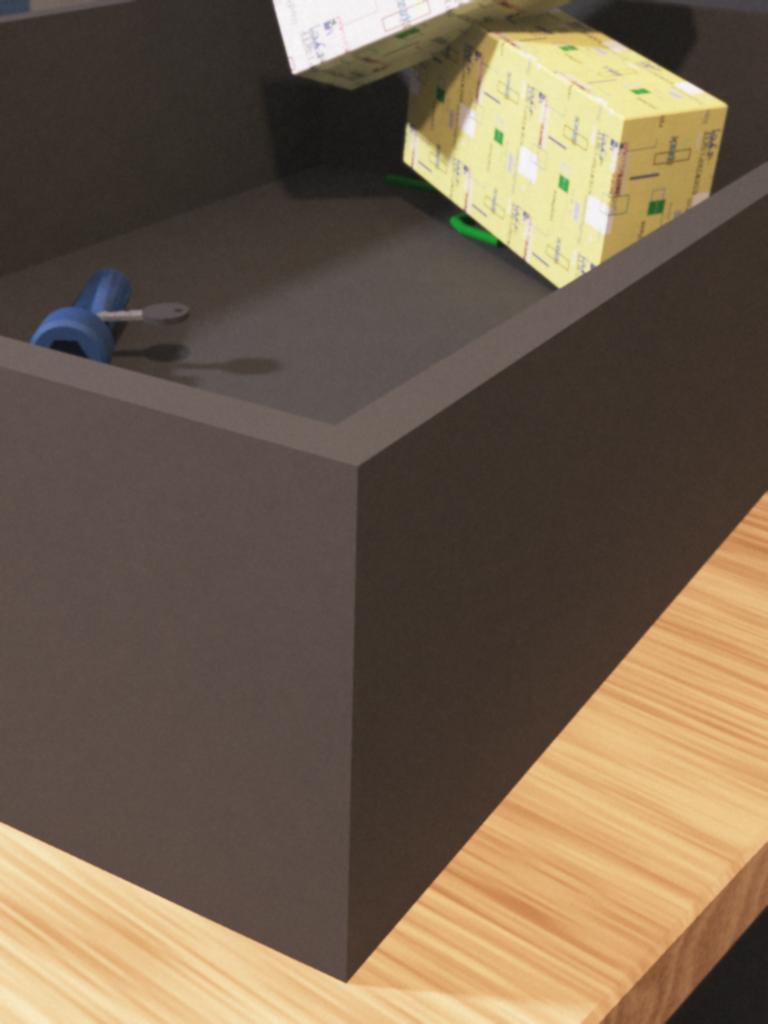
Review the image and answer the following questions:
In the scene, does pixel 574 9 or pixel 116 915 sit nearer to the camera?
pixel 116 915

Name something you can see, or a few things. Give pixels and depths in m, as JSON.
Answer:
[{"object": "key", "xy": [151, 314], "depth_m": 0.596}, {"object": "bolt", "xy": [84, 320], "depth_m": 0.575}]

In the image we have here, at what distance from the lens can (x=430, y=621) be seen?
299 millimetres

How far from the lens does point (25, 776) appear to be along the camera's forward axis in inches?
13.39

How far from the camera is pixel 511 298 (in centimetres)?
70.6

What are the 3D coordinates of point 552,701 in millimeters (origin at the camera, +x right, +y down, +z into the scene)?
(43, 49, 379)

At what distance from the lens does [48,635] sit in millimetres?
316

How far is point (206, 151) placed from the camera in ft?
2.717

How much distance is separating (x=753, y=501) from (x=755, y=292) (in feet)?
0.307

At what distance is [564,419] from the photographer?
33.5 cm

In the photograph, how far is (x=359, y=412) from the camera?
0.906 ft

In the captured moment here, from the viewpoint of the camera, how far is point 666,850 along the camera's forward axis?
0.350m

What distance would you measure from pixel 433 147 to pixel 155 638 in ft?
1.777

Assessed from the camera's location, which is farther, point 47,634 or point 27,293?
point 27,293

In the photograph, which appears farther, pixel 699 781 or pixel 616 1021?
pixel 699 781

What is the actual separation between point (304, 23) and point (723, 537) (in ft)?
1.227

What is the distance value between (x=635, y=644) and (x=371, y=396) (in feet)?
0.645

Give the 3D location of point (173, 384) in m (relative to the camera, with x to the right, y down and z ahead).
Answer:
(-0.041, -0.025, 0.286)
